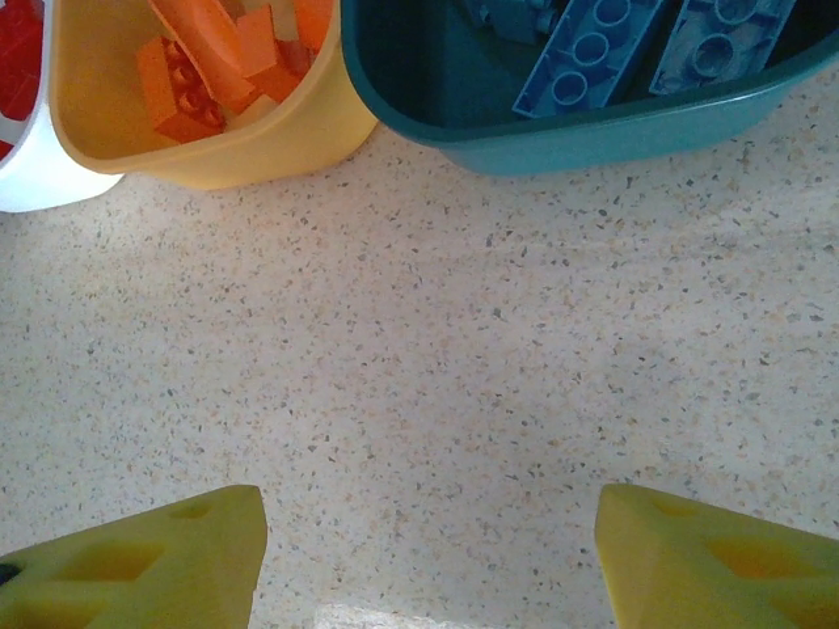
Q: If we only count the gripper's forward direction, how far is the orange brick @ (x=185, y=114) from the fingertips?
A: Roughly 21.0 cm.
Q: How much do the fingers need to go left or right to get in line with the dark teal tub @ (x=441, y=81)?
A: Best guess: 0.7 cm to the right.
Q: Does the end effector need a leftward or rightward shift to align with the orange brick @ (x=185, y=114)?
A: That's left.
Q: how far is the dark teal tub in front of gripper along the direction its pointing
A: 18.5 cm along the approach axis.
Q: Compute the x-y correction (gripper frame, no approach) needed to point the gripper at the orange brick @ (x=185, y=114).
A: Go 12.2 cm to the left and 5.1 cm up.
